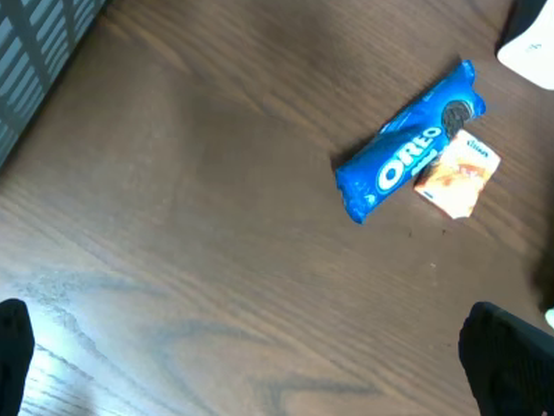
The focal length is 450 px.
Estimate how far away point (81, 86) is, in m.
0.384
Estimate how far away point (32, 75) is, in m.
0.291
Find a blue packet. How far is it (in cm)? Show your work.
Location: (412, 138)
Opposite edges: (393, 120), (430, 162)
Size in the image = √((430 − 393)² + (162 − 120)²) = 56 px
True size ≈ 5.4 cm
Distance = focal length × true size / size in the image = 450 × 5.4 / 56 = 43.4 cm
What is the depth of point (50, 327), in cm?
35.5
